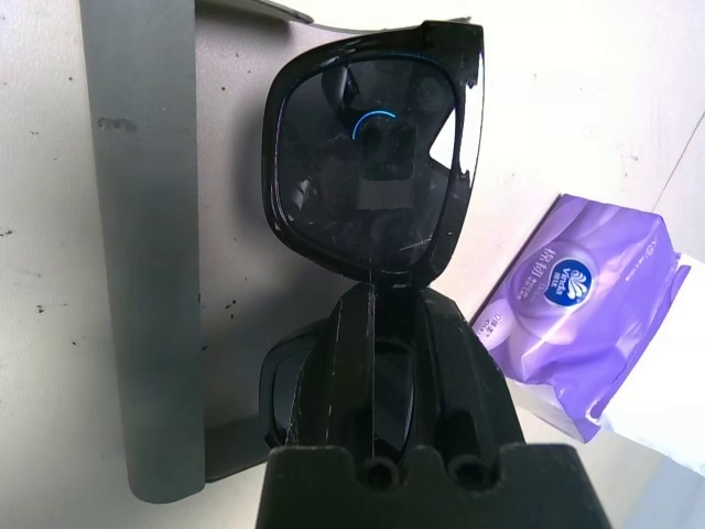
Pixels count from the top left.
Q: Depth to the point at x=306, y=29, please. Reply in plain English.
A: The point at x=306, y=29 appears at a camera distance of 138 millimetres.
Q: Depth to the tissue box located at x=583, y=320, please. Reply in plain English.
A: The tissue box located at x=583, y=320 appears at a camera distance of 224 millimetres.
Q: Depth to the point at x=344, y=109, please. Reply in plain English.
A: The point at x=344, y=109 appears at a camera distance of 107 millimetres.
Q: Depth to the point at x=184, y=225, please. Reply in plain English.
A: The point at x=184, y=225 appears at a camera distance of 111 millimetres.
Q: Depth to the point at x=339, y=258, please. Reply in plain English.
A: The point at x=339, y=258 appears at a camera distance of 117 millimetres.
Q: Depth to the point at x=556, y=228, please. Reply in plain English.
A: The point at x=556, y=228 appears at a camera distance of 252 millimetres.
